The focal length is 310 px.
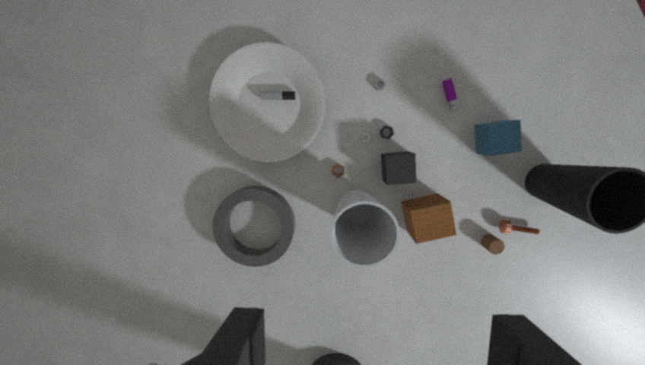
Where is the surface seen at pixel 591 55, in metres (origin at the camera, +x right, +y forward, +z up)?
(0.330, 0.378, 0.156)

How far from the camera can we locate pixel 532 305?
1.435 feet

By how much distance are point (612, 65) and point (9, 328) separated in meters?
0.917

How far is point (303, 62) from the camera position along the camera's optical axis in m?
0.372

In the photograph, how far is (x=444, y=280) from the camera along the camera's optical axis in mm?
435

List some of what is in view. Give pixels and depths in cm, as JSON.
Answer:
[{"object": "nut", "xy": [338, 166], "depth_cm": 40.2}, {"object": "plate", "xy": [266, 119], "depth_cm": 39.9}, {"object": "block", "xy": [428, 218], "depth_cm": 37.0}, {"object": "cube", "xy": [398, 167], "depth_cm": 37.3}, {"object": "battery", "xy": [278, 95], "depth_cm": 38.3}]

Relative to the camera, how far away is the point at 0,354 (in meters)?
0.478

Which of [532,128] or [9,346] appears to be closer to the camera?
[532,128]

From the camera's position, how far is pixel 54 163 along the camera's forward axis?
42.2 cm

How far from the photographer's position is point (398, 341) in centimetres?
45.4

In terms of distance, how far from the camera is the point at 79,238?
1.444ft

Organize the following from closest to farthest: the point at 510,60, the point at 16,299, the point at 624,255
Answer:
the point at 510,60 → the point at 624,255 → the point at 16,299

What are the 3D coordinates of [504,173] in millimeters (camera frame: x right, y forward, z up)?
(241, 406, 12)

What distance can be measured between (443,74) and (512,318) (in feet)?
1.133

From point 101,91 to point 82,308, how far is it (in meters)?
0.320

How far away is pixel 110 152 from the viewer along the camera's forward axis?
0.417 m

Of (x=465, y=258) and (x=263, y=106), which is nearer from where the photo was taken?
(x=263, y=106)

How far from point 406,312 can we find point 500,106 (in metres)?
0.308
